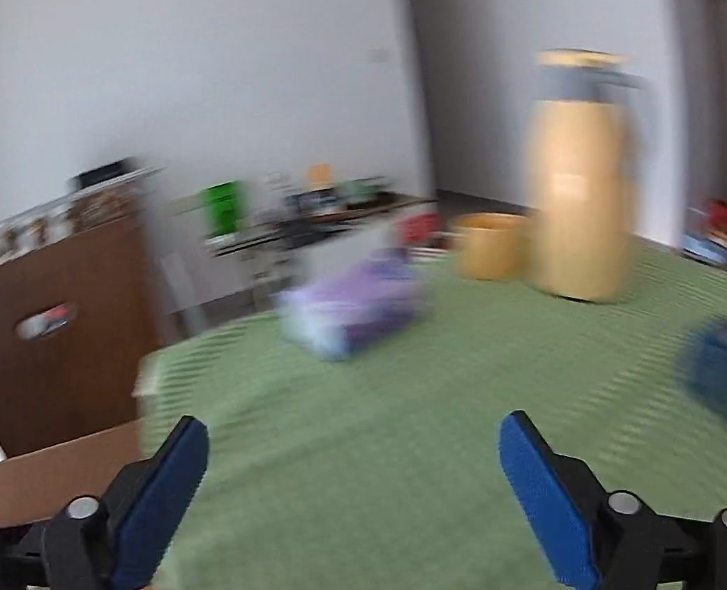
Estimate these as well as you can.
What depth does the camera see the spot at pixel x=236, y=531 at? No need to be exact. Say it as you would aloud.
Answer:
Twenty-six centimetres.
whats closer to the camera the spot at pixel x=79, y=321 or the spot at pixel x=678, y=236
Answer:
The spot at pixel x=79, y=321.
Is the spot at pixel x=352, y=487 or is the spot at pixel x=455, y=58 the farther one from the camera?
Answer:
The spot at pixel x=455, y=58.
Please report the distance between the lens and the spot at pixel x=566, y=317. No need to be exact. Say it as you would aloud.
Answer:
Forty-six centimetres.
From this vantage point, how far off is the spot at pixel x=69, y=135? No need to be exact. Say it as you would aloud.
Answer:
One hundred seventy-nine centimetres.
